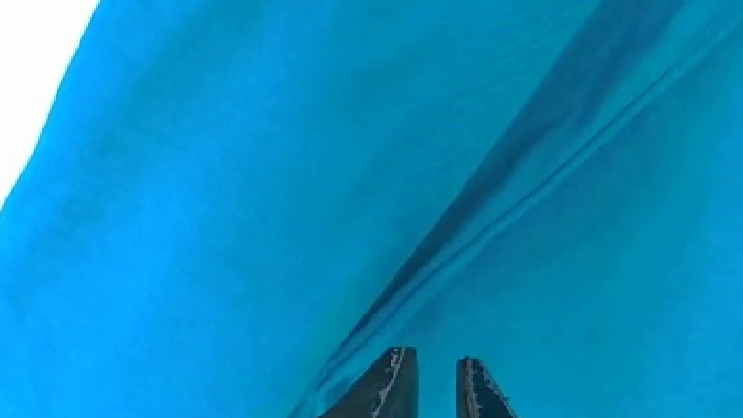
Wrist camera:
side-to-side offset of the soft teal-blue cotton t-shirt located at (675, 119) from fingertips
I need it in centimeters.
Right: 4.9 centimetres

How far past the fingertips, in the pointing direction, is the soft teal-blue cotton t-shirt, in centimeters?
Approx. 4.6 centimetres

